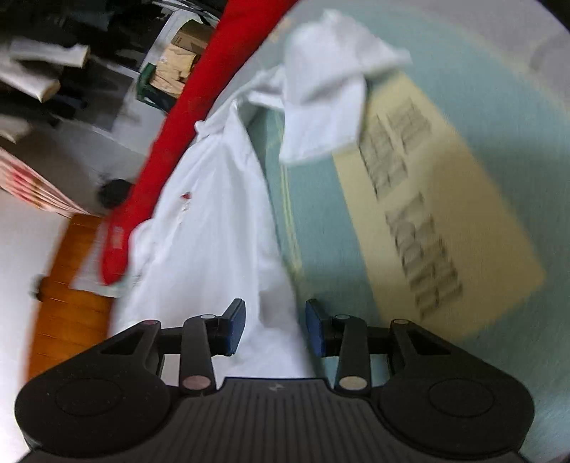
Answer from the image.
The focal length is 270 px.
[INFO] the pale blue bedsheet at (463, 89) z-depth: 3.6 inches
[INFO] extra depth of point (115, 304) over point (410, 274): 45.1 inches
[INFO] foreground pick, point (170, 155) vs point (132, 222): point (170, 155)
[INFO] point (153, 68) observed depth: 53.4 inches
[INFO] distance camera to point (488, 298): 2.7 inches
